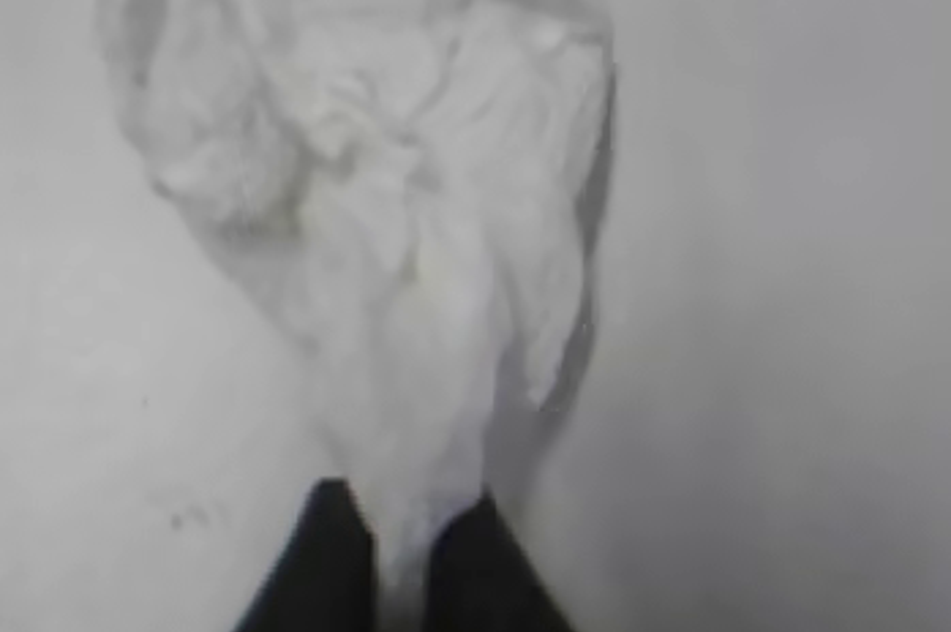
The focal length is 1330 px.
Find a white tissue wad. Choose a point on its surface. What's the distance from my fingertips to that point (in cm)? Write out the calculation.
Where the fingertips would meet: at (401, 598), depth ≈ 12.1 cm
White tissue wad: at (358, 47), depth ≈ 13.1 cm
Ahead = object depth - fingertip depth = 13.1 - 12.1 = 1.0 cm
Right of the fingertips ≈ -0.4 cm
Down from the fingertips ≈ -5.2 cm
Total distance = √(ahead² + right² + down²) = √(1.0² + (-0.4)² + (-5.2)²) = 5.3 cm
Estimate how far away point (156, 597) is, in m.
0.14
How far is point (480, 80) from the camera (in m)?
0.13
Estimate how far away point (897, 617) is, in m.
0.14
